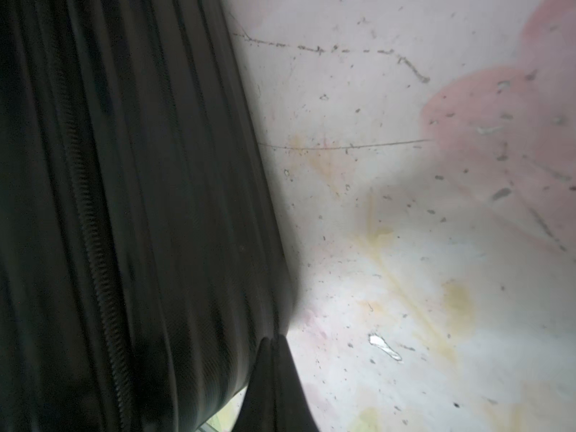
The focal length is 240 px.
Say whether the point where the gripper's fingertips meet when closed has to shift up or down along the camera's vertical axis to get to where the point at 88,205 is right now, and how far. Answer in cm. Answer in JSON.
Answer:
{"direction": "up", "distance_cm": 5.2}

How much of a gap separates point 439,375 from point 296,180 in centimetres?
12.5

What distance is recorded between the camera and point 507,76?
9.7 cm

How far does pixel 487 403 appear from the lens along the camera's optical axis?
0.116 meters

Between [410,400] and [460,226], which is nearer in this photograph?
[460,226]

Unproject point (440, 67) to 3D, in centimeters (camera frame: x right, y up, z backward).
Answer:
(6.5, 6.0, -10.9)

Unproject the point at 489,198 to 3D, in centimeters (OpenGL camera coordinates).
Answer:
(8.1, 0.7, -10.5)

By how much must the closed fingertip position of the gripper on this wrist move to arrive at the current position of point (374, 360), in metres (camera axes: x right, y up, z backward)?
(0.057, -0.030, -0.053)

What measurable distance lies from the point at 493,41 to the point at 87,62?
0.160 meters

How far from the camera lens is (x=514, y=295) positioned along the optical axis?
105 mm

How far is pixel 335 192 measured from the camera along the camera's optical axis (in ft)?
0.492

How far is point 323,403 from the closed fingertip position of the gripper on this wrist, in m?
0.119

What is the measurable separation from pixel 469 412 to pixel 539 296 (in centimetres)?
6.1

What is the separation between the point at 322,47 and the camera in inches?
5.58

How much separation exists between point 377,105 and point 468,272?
0.084 metres

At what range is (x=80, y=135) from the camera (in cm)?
8.7

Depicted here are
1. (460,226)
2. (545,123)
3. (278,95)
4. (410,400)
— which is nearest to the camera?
(545,123)

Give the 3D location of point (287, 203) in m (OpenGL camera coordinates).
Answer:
(-0.001, 0.009, -0.176)

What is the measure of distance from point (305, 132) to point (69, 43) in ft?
0.396

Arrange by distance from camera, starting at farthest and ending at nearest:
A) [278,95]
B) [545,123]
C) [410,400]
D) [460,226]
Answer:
[278,95] → [410,400] → [460,226] → [545,123]

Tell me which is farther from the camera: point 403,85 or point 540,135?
point 403,85

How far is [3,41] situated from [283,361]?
5.46 inches

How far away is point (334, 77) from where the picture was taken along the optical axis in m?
0.140

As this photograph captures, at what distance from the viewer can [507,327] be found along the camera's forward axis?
108 millimetres

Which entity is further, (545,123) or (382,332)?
(382,332)

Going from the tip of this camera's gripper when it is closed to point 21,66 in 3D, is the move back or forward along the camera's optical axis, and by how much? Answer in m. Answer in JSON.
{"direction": "back", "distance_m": 0.019}

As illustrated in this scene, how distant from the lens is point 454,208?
113 mm
